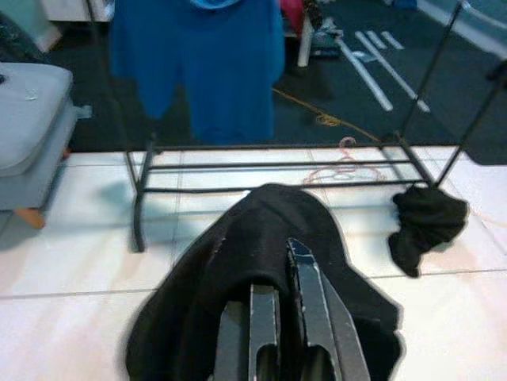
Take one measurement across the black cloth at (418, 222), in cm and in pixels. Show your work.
True size ≈ 25.5 cm
Endpoints: (390, 252), (446, 193)
Size in the image = √((446 − 390)² + (252 − 193)²) = 81 px
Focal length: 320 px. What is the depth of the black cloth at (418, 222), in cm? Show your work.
Distance from the camera = focal length × true size / size in the image = 320 × 25.5 / 81 = 100.7 cm
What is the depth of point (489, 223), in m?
1.115
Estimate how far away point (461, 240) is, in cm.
105.8
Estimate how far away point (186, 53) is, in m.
0.649
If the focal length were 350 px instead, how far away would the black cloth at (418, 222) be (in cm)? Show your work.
Distance from the camera = focal length × true size / size in the image = 350 × 25.5 / 81 = 110.2 cm
